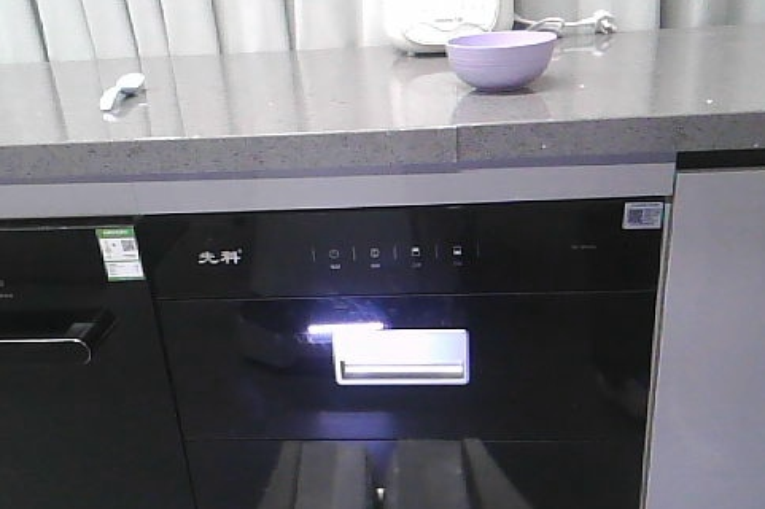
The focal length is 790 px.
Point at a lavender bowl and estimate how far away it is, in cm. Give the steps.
Position in the image: (498, 61)
Opposite edges: (449, 61), (547, 61)
Apparent span = 547 − 449 = 98 px
Physical span ≈ 11.6 cm
Distance from the camera = focal length × physical span / apparent span = 790 × 11.6 / 98 = 93.5 cm
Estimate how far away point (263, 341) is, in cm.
96.3
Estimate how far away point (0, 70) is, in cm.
142.0
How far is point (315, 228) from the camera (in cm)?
89.7
